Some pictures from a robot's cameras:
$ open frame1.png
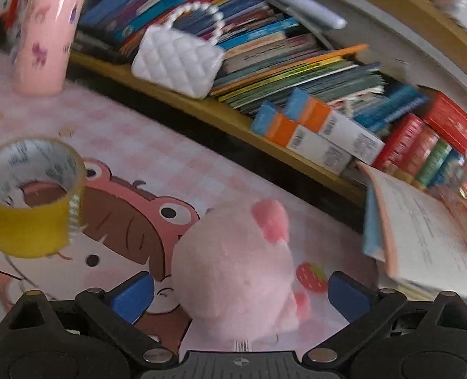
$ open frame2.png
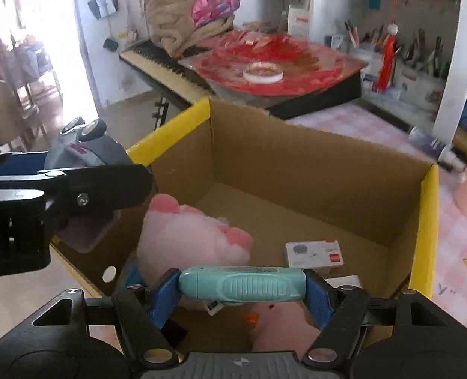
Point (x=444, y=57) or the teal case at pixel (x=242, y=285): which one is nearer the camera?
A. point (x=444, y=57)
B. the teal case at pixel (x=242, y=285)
B.
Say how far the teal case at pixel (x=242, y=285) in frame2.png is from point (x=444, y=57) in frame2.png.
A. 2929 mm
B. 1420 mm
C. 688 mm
C.
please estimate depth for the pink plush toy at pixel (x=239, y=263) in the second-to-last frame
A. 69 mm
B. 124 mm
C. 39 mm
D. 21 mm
B.
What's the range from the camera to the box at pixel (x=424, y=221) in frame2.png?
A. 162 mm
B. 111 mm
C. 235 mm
A.
